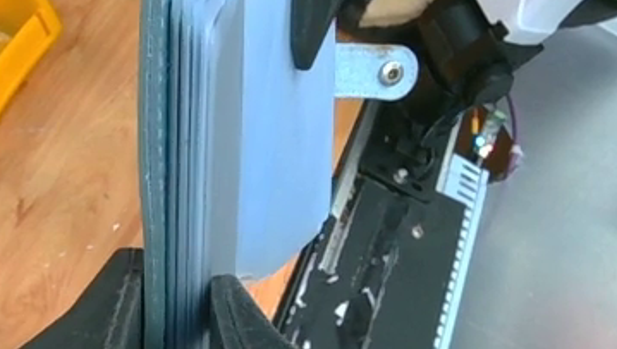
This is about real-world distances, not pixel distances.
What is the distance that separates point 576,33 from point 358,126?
0.32 meters

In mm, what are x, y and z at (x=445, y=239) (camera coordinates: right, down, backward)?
(110, 54, -648)

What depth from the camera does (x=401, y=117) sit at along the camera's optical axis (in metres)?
0.66

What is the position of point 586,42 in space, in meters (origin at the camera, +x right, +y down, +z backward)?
(0.290, -0.142, -0.845)

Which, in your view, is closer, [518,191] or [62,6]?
[62,6]

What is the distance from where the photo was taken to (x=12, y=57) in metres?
0.51

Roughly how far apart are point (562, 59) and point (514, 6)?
0.863 ft

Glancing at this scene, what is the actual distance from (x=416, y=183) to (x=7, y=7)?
360 millimetres

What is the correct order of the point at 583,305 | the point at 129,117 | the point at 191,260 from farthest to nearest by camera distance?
1. the point at 583,305
2. the point at 129,117
3. the point at 191,260

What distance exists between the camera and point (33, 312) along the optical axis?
483 millimetres

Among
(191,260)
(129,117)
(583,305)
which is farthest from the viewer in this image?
(583,305)

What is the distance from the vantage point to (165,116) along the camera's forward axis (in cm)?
12.8

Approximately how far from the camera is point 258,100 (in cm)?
19.0

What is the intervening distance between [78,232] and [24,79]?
0.13m

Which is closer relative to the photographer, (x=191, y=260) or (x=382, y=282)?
(x=191, y=260)

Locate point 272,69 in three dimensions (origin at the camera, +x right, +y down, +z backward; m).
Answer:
(-0.010, -0.027, -0.194)

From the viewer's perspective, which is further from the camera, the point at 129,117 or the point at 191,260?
the point at 129,117

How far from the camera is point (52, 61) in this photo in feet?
1.86

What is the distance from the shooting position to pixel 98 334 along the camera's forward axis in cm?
9.2

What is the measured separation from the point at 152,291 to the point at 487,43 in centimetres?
50.8

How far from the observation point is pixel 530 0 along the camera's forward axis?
1.861 ft

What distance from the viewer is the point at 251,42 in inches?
7.12

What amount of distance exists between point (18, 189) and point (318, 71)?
14.26 inches
